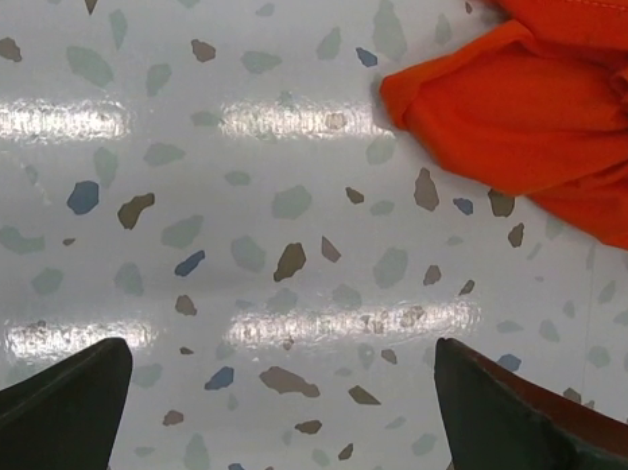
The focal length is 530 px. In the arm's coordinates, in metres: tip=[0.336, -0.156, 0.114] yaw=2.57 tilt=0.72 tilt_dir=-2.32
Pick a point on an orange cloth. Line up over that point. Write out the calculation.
Orange cloth: pixel (589, 107)
Going straight down, the gripper lands at: (255, 286)
Error right in the image ≈ 0.141 m
Error up in the image ≈ 0.081 m
Image right, in the arm's axes = (cos(yaw), sin(yaw)) = (cos(2.57), sin(2.57)) = (-0.841, 0.541)
Image up, in the arm's axes = (-sin(yaw), cos(yaw)) = (-0.541, -0.841)
Move = error right · image right + error up · image up = 0.141 · (-0.841, 0.541) + 0.081 · (-0.541, -0.841) = (-0.162, 0.008) m
Target = tip + move = (0.336, -0.156) + (-0.162, 0.008) = (0.174, -0.148) m
Length of the move = √((-0.162)² + 0.008²) = 0.162 m
Lined up to begin with (within 0.02 m)? 0.162 ≥ 0.02, so no
